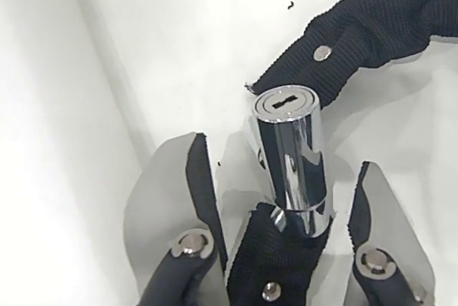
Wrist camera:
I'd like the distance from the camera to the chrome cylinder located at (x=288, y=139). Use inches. 3.9 inches
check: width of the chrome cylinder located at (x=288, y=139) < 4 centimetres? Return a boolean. true
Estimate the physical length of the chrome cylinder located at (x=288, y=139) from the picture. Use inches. 1.9 inches
